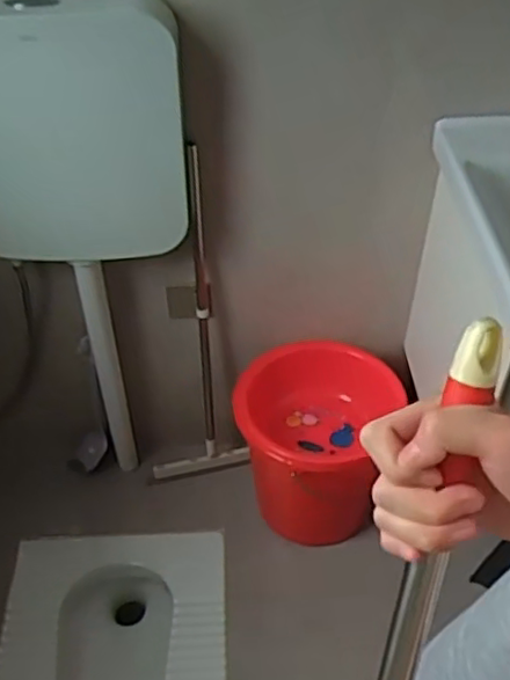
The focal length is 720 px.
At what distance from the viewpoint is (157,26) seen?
3.458ft

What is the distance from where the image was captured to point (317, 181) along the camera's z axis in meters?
1.332

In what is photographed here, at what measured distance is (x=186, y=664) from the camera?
1438mm

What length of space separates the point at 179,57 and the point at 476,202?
1.656 ft

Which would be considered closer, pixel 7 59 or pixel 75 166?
pixel 7 59

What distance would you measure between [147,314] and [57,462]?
1.480ft

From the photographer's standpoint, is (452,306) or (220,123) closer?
(220,123)

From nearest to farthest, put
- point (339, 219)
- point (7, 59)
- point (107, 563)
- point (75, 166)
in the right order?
point (7, 59) → point (75, 166) → point (339, 219) → point (107, 563)

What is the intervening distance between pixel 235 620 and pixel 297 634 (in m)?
0.138

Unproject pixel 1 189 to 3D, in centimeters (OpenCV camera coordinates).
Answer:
(-41.2, -24.4, 121.0)

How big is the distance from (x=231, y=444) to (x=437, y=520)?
1343 mm

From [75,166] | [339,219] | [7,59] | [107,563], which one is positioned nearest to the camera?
[7,59]

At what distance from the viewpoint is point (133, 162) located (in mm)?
1215

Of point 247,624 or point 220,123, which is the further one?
point 247,624

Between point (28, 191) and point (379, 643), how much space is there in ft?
3.753

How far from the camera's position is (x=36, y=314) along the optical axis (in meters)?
1.454

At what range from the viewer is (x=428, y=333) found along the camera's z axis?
153.2 cm

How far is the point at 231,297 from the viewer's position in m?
1.476

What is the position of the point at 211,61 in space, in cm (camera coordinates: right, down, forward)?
(-6.6, -42.5, 115.0)

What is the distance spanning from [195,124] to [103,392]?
658mm

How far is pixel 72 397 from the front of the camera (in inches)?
63.99

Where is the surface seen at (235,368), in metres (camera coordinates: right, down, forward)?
(-0.041, 0.064, 1.580)

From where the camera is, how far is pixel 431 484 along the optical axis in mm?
366
